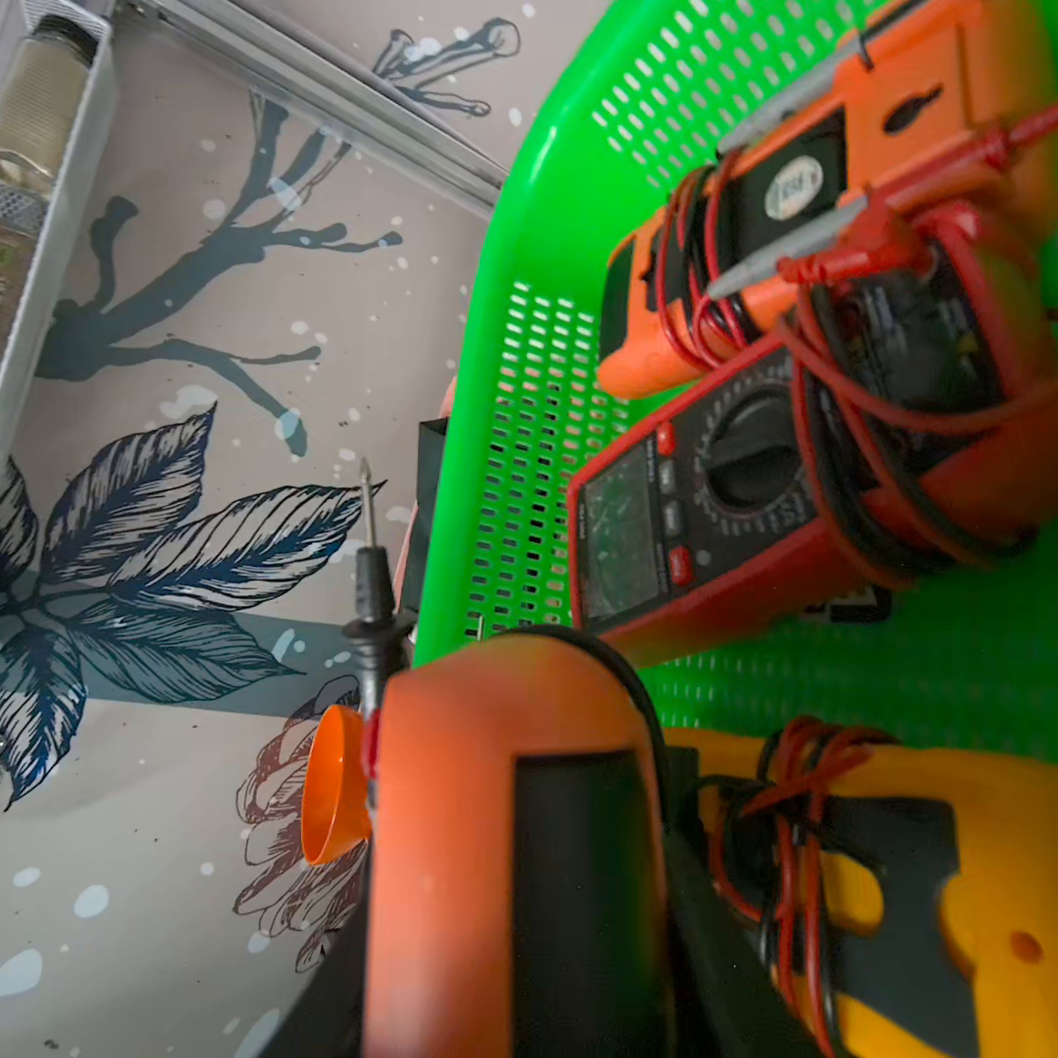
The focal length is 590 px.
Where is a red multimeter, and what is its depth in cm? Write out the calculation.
Location: (763, 501)
Opposite edges: (734, 359), (927, 575)
Span in the image = √((927 - 734)² + (575 - 359)²) = 290 px
True span ≈ 8.2 cm
Depth = focal length × true span / span in the image = 590 × 8.2 / 290 = 16.7 cm
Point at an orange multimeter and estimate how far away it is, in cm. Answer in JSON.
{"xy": [957, 71], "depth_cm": 16.9}
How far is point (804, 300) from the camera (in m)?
0.163
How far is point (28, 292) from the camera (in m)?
0.376
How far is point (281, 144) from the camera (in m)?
0.560
